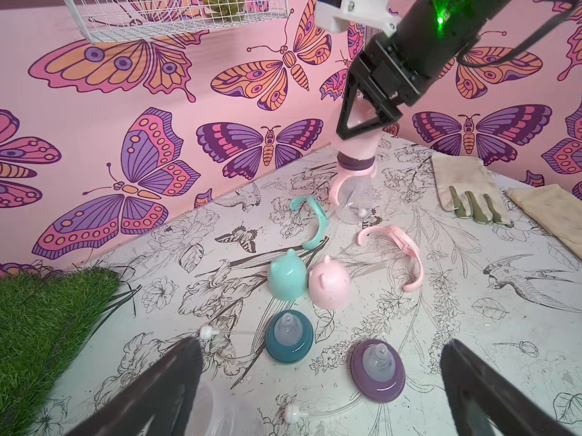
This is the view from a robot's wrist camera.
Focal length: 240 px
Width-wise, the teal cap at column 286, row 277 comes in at 2.6 inches.
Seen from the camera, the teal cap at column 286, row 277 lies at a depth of 14.8 inches.
